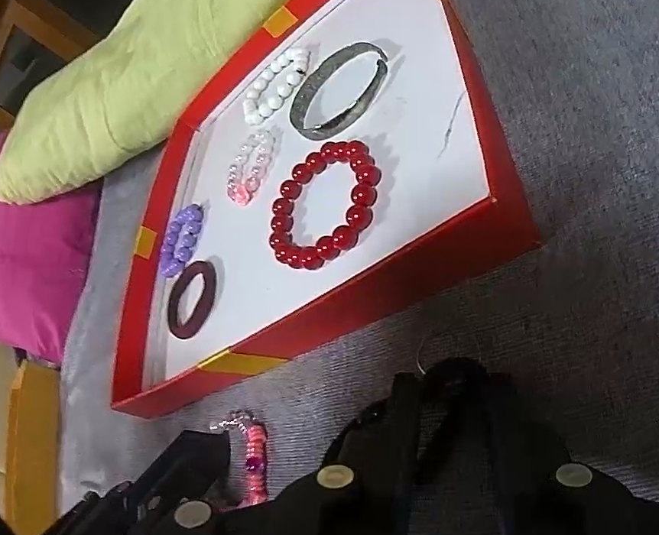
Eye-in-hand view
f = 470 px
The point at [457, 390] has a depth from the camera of 12.6 cm.
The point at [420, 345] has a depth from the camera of 14.6 cm.
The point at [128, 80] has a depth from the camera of 40.0 cm.
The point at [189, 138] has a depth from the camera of 40.8 cm.
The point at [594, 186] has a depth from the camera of 12.0 cm.
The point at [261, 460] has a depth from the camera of 18.0 cm.
